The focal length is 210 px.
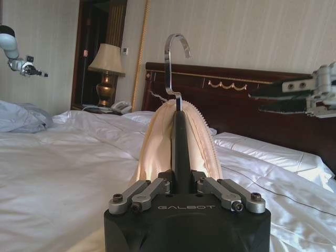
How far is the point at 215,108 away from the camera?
1.85 meters

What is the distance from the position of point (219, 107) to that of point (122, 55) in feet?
5.06

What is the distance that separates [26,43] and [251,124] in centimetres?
314.9

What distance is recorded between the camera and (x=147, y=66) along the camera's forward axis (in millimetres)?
2281

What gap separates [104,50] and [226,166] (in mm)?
2075

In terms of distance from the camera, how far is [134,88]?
252.5 cm

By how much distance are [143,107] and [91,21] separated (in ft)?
6.60

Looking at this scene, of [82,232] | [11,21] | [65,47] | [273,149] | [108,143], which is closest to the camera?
[82,232]

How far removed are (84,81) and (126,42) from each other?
128.8 cm

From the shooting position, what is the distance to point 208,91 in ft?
6.16

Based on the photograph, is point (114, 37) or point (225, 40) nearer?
point (225, 40)

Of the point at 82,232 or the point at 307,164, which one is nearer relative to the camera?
the point at 82,232

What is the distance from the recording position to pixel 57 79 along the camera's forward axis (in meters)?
3.30

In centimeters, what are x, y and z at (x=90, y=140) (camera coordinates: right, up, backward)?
(-42.4, -6.5, -111.6)

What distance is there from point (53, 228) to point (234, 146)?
41.81 inches

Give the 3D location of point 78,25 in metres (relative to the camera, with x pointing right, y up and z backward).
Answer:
(-1.451, 1.658, -3.288)

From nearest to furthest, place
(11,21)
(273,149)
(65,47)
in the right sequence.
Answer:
(273,149) < (11,21) < (65,47)

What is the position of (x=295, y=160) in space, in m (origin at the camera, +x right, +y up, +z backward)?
(0.711, -0.180, -1.150)

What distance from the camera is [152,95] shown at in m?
2.31

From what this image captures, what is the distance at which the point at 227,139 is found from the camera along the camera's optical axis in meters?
1.40

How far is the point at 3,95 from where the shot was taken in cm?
281.7

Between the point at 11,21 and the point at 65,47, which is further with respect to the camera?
the point at 65,47

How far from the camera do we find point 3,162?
2.258ft
